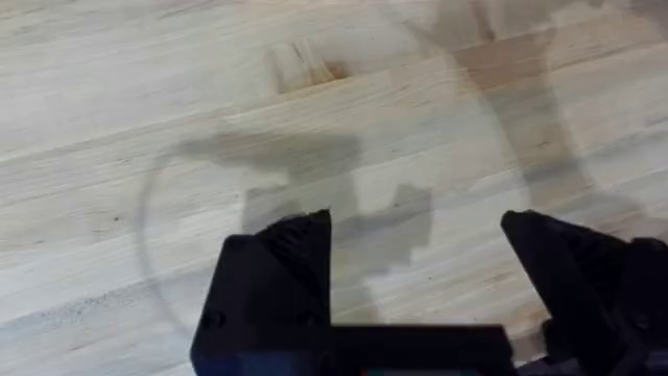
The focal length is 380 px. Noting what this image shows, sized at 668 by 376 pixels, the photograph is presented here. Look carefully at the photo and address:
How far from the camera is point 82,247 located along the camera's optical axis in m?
0.350

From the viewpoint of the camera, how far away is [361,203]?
1.286 ft

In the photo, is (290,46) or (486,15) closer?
(290,46)

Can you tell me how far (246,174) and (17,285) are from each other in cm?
22.7

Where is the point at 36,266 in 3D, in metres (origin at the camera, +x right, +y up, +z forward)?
(-0.268, -0.068, 0.345)

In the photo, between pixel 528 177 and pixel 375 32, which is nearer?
pixel 375 32

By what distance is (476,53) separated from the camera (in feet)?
1.321

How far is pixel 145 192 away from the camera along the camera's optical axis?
14.04 inches

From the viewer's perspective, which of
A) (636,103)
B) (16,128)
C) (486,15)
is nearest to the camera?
(16,128)

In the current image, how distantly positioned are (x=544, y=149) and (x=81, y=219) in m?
0.477

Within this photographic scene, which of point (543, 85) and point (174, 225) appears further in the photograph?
point (543, 85)

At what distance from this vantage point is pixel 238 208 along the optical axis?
0.372 metres

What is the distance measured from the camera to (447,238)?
16.14 inches

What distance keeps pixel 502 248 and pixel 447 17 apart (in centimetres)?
25.5

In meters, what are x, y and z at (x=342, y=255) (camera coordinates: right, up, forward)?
(0.012, -0.065, 0.392)

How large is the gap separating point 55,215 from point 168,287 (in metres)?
0.119

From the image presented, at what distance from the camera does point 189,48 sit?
1.166 feet

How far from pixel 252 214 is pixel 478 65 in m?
0.284

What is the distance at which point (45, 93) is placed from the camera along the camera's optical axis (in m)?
0.338

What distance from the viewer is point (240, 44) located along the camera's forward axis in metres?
0.363

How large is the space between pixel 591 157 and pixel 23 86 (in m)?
0.579

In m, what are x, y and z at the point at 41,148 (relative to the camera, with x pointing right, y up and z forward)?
(-0.259, 0.038, 0.340)

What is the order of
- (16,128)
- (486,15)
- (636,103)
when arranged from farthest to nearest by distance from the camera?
(636,103) > (486,15) > (16,128)
